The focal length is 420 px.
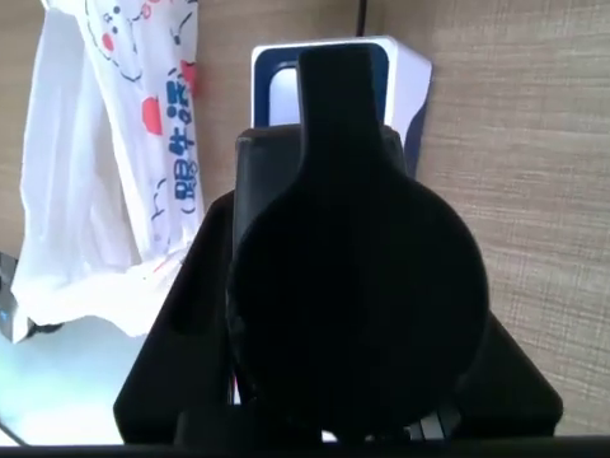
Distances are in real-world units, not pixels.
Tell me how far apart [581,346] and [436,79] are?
17.5 cm

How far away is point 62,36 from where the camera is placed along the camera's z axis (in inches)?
14.99

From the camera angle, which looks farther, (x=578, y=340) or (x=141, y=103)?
(x=141, y=103)

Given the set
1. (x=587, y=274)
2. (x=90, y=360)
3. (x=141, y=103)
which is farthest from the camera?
(x=90, y=360)

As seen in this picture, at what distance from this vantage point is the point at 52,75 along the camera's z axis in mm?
381

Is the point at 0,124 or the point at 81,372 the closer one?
the point at 0,124

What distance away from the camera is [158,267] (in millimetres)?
324

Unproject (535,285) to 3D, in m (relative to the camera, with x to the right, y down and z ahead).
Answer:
(0.131, 0.032, 0.249)

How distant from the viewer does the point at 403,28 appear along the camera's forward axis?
0.902 ft

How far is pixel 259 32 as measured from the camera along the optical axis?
1.078ft

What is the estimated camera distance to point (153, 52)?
298 millimetres

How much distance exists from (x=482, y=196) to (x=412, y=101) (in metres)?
0.071

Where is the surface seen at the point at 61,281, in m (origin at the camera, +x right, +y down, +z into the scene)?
(-0.223, 0.048, 0.360)

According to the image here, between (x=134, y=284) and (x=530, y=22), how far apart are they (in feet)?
1.025

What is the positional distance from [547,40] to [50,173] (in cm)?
40.3

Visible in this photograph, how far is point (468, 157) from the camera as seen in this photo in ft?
0.859

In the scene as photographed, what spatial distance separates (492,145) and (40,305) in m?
0.364

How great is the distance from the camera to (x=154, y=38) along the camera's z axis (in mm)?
299

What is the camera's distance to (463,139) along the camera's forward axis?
0.262m

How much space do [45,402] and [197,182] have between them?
7.179 ft

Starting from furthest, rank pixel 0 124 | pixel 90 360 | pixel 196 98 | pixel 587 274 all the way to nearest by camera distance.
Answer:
pixel 90 360 → pixel 0 124 → pixel 196 98 → pixel 587 274

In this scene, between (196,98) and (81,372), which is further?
(81,372)

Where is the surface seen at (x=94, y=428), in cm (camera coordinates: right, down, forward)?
(-91.5, 86.8, 172.2)
